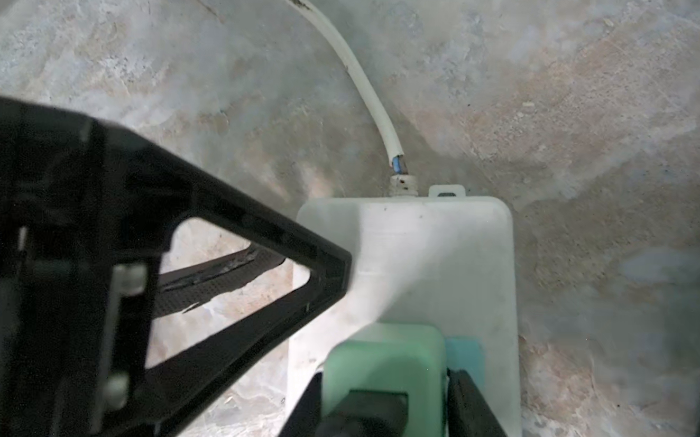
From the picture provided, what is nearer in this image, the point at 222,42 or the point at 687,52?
the point at 687,52

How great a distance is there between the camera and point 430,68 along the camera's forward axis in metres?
0.16

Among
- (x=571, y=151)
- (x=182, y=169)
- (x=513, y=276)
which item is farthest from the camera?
(x=571, y=151)

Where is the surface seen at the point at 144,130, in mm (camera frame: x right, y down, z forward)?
(-106, -44, 194)

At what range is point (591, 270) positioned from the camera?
13.4 cm

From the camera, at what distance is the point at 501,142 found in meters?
0.15

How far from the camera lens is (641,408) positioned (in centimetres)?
12.5

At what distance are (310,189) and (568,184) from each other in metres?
0.11

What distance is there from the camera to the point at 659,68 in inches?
5.32

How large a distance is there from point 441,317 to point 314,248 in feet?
0.15

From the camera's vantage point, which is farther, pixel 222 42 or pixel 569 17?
pixel 222 42

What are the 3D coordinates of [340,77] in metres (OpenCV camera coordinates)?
(-0.004, -0.064, 0.169)

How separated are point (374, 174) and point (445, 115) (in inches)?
1.60

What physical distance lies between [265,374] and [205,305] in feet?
0.13

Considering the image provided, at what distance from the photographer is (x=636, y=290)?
0.424 ft

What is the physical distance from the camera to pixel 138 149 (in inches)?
2.62

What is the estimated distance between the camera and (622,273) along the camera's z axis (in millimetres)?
131

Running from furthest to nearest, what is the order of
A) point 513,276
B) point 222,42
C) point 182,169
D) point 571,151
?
point 222,42 > point 571,151 > point 513,276 > point 182,169

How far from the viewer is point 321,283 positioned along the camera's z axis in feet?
0.39

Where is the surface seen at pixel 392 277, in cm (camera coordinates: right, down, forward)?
(1.5, 1.8, 12.3)

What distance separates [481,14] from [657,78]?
0.259ft

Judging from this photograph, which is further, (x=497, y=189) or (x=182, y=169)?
(x=497, y=189)

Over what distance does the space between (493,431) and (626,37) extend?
0.16m
